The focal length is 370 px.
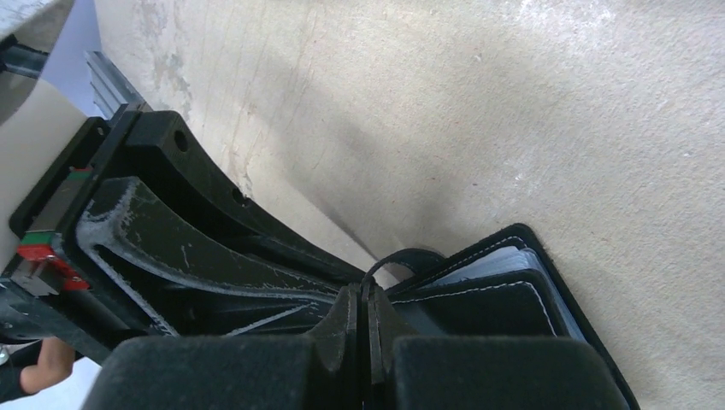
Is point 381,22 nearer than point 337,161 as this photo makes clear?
Yes

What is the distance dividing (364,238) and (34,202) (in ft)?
0.458

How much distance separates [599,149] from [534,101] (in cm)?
2.6

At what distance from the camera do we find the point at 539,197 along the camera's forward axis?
0.132 metres

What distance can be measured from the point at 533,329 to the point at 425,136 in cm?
8.6

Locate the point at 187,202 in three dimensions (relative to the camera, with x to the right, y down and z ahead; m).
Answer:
(-0.065, -0.003, 0.132)

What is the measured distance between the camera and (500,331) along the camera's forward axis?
125 millimetres

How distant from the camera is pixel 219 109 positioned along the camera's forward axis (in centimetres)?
28.4

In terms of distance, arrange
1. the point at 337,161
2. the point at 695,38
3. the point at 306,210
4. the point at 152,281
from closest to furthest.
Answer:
the point at 695,38 → the point at 152,281 → the point at 337,161 → the point at 306,210

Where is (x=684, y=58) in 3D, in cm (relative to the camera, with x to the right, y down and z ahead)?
(8.2, -4.0, 9.6)

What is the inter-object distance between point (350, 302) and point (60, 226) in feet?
0.258

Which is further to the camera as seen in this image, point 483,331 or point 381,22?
point 381,22

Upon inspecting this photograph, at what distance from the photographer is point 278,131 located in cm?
23.6

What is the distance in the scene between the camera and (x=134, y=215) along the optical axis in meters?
0.102

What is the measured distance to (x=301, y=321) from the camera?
0.167 meters

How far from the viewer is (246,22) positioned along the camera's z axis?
22.7 centimetres

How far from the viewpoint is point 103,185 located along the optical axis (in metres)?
0.105

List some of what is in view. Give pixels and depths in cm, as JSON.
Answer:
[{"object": "card holder", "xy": [487, 312], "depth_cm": 12.4}]
